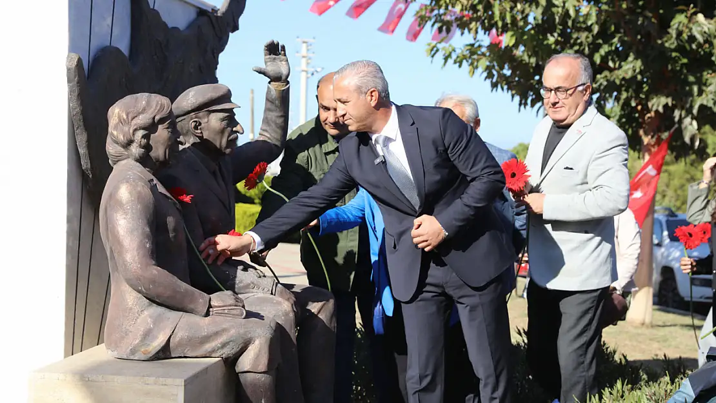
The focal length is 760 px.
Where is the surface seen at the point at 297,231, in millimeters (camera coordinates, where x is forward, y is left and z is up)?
(3955, 315, -158)

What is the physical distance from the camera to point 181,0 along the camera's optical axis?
451 centimetres

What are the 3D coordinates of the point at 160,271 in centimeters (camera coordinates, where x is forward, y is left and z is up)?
(304, 79, -28)

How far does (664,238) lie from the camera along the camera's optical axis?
11.7m

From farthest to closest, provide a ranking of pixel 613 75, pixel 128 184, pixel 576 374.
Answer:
pixel 613 75, pixel 576 374, pixel 128 184

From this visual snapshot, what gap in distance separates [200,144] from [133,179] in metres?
0.60

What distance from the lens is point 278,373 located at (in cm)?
336

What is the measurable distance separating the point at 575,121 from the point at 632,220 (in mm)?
1848

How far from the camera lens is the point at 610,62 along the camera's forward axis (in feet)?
24.7

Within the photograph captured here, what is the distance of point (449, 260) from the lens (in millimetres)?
3441

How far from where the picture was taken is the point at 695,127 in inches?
302

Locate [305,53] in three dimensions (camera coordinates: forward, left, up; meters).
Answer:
(35.62, 2.48, 6.95)

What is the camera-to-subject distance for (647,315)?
915cm

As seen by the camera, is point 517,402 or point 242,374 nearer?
point 242,374

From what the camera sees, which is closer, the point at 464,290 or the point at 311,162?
the point at 464,290

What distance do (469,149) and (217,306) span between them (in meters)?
1.29

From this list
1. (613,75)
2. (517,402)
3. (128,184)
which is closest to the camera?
(128,184)

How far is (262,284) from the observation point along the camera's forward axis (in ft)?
11.7

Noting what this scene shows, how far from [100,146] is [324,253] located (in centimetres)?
136

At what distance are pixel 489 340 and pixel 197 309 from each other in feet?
4.36

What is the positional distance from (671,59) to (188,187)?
5569mm

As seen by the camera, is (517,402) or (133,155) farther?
(517,402)

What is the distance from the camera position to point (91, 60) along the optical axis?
3609mm
